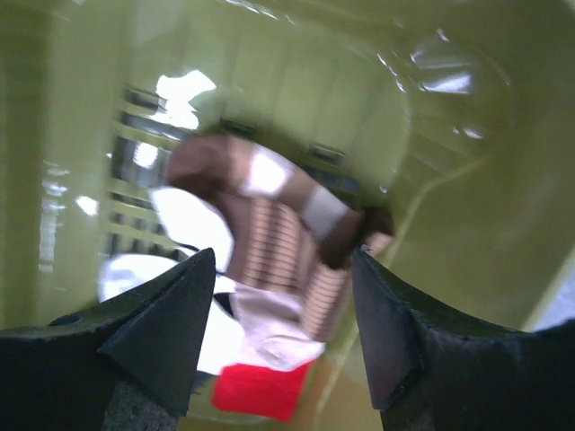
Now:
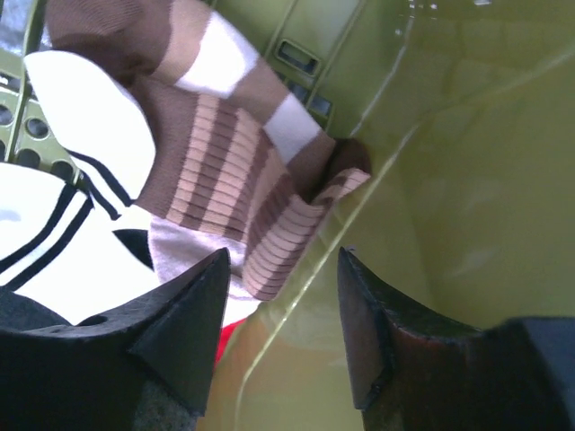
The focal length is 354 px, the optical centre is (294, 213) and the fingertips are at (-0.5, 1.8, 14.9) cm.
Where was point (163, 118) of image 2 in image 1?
[234, 216]
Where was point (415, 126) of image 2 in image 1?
[425, 191]
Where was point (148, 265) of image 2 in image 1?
[235, 318]
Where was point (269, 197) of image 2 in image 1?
[311, 263]
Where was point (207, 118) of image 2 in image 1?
[262, 213]
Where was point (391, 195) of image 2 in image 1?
[410, 251]
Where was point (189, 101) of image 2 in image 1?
[250, 204]
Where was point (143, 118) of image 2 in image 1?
[221, 218]
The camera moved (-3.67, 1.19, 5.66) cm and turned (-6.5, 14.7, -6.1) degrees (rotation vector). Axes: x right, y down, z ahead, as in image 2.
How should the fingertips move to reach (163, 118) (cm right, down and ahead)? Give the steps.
Same point in image 1: (234, 216)
Lens distortion: small
With the camera's turn undone = (234, 216) rotated by (6.5, -14.7, 6.1) degrees = (136, 162)
Parallax in y = 162 - 118 = 44 px
Pixels from centre = 162 - 213 = -51 px
Depth = (focal length · move down - pixels from centre · move ahead) / parallax = (354 · 1.19 - (-51) · 5.66) / 44 = (421.26 - (-288.66)) / 44 = 709.92 / 44 = 16.1 cm
Right of the camera = (x - centre x) · depth / focal length = (163 - 294) · 16.1 / 354 = -6.0 cm
Down from the camera = (y - centre y) · depth / focal length = (118 - 213) · 16.1 / 354 = -4.3 cm
From the fingertips = (right, down, depth) - fingertips = (-6.0, -4.3, 16.1) - (-0.5, 1.8, 14.9) = (-5.5, -6.1, 1.2) cm
Between the fingers? no
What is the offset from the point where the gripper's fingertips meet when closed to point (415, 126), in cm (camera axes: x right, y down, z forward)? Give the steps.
Same point in image 1: (425, 191)
Lens distortion: small
With the camera's turn undone = (425, 191) rotated by (6.5, -14.7, 6.1) degrees = (333, 161)
Parallax in x = 333 - 415 = -82 px
Pixels from centre = 333 - 294 = 39 px
Depth = (focal length · move right - pixels from centre · move ahead) / parallax = (354 · (-3.67) - 39 · 5.66) / (-82) = (-1299.18 - 220.74) / (-82) = -1519.92 / (-82) = 18.5 cm
Right of the camera = (x - centre x) · depth / focal length = (415 - 294) · 18.5 / 354 = 6.3 cm
Down from the camera = (y - centre y) · depth / focal length = (126 - 213) · 18.5 / 354 = -4.5 cm
From the fingertips = (right, down, depth) - fingertips = (6.3, -4.5, 18.5) - (-0.5, 1.8, 14.9) = (6.8, -6.3, 3.6) cm
Between the fingers? no
